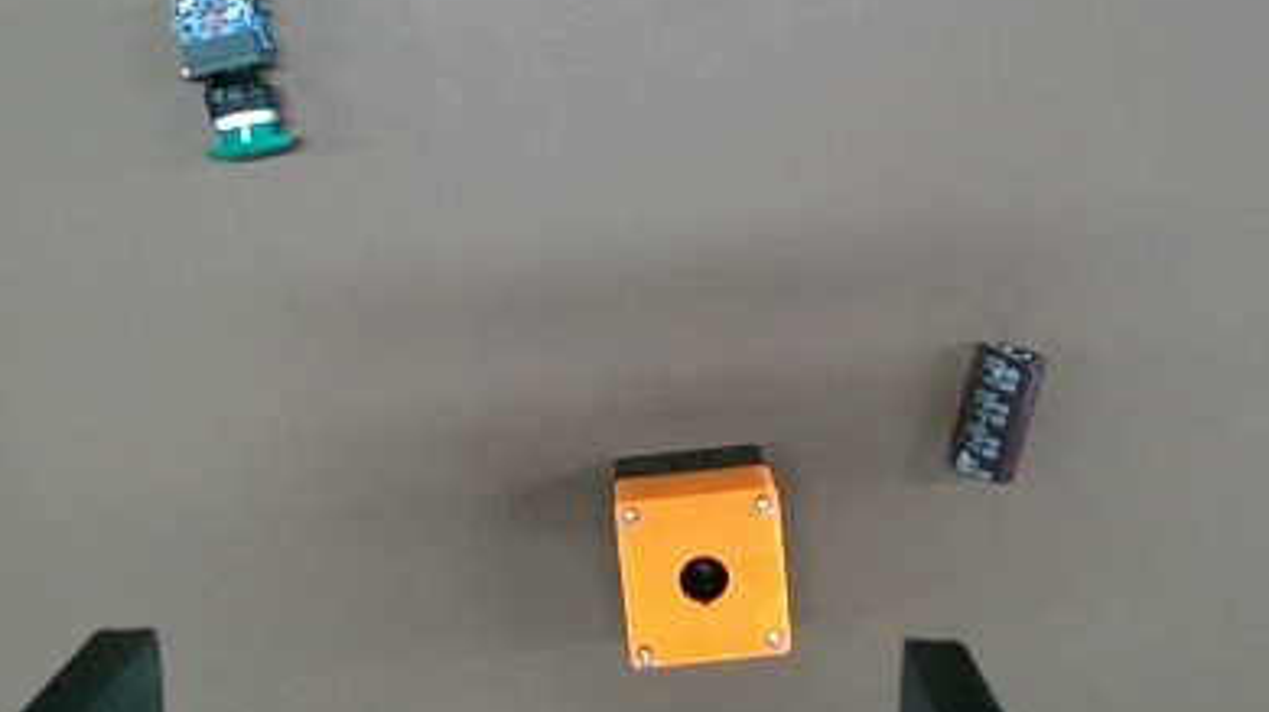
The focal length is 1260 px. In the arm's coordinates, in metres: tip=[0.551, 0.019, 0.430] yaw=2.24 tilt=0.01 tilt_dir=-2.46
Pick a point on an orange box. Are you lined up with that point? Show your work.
Orange box: at (694, 515)
Spot straight below the gripper: (595, 245)
Error right in the picture ≈ 0.043 m
Error up in the picture ≈ -0.113 m
Picture right, in the arm's axes = (cos(yaw), sin(yaw)) = (cos(2.24), sin(2.24)) = (-0.620, 0.784)
Picture up, in the arm's axes = (-sin(yaw), cos(yaw)) = (-0.784, -0.620)
Move = error right × picture right + error up × picture up = 0.043 × (-0.620, 0.784) + (-0.113) × (-0.784, -0.620) = (0.062, 0.104) m
New position = tip + move = (0.551, 0.019) + (0.062, 0.104) = (0.613, 0.123) m
Length of the move = √(0.062² + 0.104²) = 0.121 m
Lined up (within 0.02 m)? 0.121 ≥ 0.02, so no
